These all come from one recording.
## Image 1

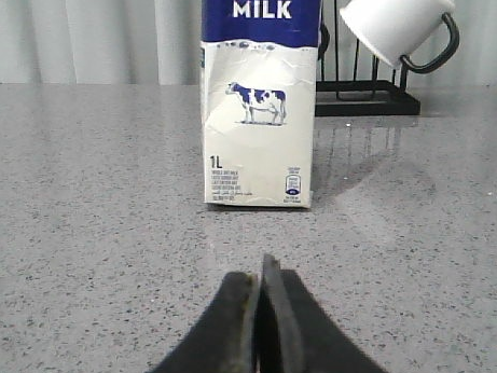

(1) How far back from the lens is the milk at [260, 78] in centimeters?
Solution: 33.1 cm.
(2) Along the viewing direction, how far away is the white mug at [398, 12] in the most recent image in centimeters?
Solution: 52.4 cm.
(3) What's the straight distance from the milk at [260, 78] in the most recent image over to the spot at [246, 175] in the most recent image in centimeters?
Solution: 6.5 cm.
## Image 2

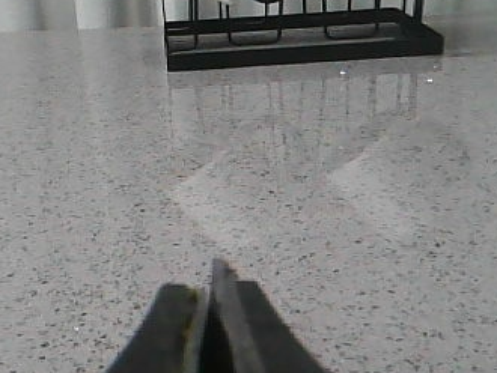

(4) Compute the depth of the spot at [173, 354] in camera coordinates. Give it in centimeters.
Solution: 9.4 cm.
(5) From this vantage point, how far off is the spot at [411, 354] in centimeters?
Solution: 25.4 cm.
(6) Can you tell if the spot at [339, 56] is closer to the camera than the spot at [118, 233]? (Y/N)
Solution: N.
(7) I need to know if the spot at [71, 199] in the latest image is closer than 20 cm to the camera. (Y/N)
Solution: N.
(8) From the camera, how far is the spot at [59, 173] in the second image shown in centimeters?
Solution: 40.7 cm.
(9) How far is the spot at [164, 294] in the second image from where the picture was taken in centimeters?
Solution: 11.4 cm.
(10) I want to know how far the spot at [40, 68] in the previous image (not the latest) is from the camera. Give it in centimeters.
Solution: 76.8 cm.
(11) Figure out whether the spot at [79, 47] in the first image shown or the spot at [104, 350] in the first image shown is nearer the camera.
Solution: The spot at [104, 350] in the first image shown.
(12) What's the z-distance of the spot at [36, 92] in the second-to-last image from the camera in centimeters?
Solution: 72.4 cm.
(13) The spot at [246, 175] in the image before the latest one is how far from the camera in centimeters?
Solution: 35.3 cm.
